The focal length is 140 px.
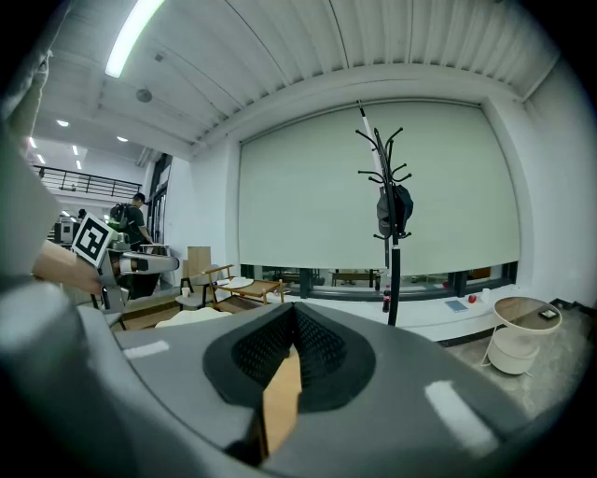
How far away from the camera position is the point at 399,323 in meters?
0.861

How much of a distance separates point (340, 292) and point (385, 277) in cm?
49.1

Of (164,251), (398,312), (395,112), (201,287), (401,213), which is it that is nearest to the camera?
(401,213)

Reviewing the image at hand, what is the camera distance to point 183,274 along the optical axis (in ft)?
6.526

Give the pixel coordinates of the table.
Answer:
(280, 400)

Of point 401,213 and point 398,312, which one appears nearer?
point 401,213

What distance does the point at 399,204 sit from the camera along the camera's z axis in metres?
0.670

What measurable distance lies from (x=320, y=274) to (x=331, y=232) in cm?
53.6

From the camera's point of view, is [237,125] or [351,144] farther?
[237,125]

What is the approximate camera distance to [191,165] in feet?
6.929

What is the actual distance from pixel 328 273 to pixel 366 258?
0.476 meters

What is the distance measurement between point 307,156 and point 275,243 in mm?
1025

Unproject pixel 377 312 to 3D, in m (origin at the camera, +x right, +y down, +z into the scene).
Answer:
(0.711, 0.712, 1.022)

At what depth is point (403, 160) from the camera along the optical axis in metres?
1.060

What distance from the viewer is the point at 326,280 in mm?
1525

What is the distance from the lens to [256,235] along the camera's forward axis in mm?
1687

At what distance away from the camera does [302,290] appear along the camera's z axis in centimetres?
146.1

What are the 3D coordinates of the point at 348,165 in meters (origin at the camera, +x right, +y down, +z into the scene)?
(0.526, -0.628, 1.278)
